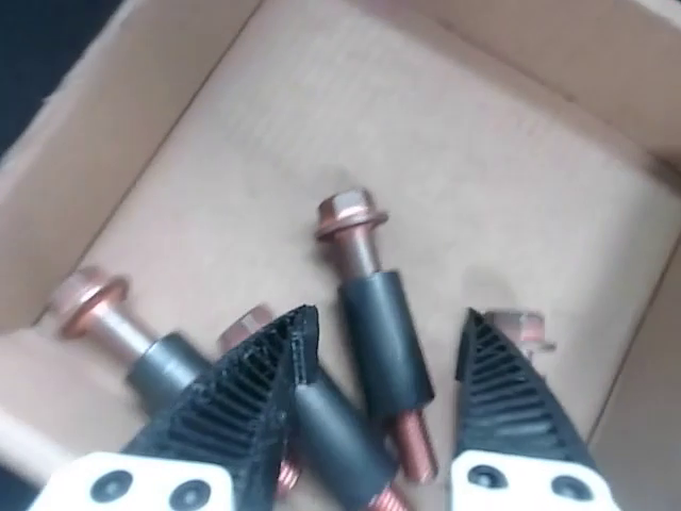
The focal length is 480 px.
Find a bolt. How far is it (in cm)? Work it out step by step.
Position in the image: (86, 306)
Opposite edges: (94, 339), (121, 276)
Apparent size = sqrt((121 - 94)^2 + (339 - 276)^2) = 69 px
True size ≈ 1.7 cm
Depth = focal length * true size / apparent size = 480 * 1.7 / 69 = 11.8 cm
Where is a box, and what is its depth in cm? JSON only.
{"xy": [512, 128], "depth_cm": 14.7}
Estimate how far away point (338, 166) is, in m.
0.142
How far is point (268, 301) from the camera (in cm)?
13.6
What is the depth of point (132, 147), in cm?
13.3
